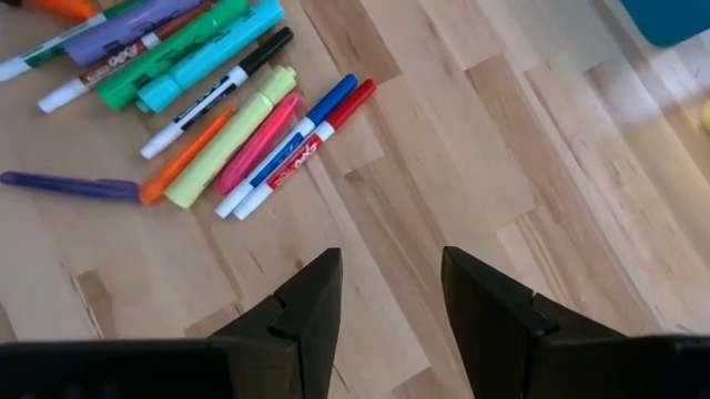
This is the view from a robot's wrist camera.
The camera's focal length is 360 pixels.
The gripper should point straight at the purple marker at (109, 37). How far must it move in each in-plane direction? left 18.7 cm, up 7.5 cm
Fingertips to the blue marker at (316, 115): how far? 17.4 cm
Project the fingertip-to-purple marker at (109, 37) vector onto the approach axis: how long is it? 17.8 cm
